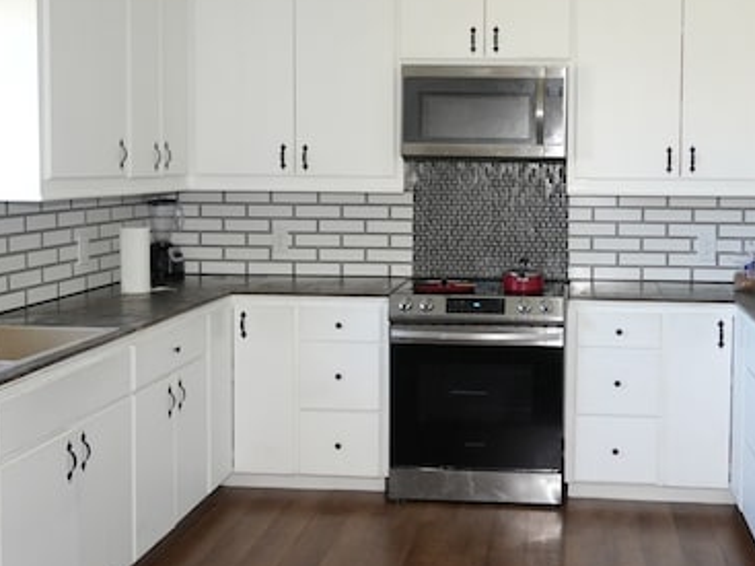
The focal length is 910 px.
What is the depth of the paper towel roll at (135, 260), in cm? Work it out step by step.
Edge pixels: (135, 226), (135, 295)
Physical size: about 28.9 cm
Apparent size = 295 - 226 = 69 px
Distance from the camera = focal length * physical size / apparent size = 910 * 28.9 / 69 = 381.1 cm
